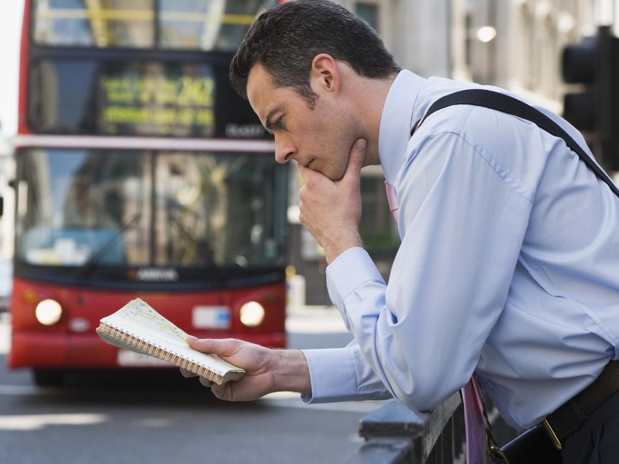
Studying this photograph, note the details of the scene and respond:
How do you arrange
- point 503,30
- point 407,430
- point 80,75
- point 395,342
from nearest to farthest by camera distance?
1. point 395,342
2. point 407,430
3. point 80,75
4. point 503,30

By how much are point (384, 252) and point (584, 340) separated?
100ft

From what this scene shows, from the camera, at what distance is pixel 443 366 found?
1.71 metres

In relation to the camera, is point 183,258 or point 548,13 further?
point 548,13

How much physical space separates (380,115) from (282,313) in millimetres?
8280

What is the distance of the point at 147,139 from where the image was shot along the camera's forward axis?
992 cm

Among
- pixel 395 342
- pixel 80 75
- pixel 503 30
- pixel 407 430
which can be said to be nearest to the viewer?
pixel 395 342

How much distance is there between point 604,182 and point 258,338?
27.2 ft

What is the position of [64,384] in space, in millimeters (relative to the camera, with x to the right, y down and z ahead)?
(-2534, 1580, 12130)

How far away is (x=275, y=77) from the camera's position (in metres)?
2.02

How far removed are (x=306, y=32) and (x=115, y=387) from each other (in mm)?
10466

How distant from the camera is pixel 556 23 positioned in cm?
4498

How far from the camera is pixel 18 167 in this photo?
32.7ft

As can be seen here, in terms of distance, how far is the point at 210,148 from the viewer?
993 cm

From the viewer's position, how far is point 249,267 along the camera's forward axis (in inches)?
400

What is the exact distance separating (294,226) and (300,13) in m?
32.5

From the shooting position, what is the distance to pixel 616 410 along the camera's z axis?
1743mm

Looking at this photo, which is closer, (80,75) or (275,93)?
(275,93)

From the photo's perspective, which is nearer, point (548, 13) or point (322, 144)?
point (322, 144)

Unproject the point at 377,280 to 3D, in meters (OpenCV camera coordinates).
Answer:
(0.11, 0.08, 1.90)

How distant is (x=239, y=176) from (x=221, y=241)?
58 cm

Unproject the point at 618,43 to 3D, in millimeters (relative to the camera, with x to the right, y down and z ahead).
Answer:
(1432, -876, 5474)

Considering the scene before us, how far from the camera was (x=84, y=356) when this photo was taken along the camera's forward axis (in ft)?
32.2
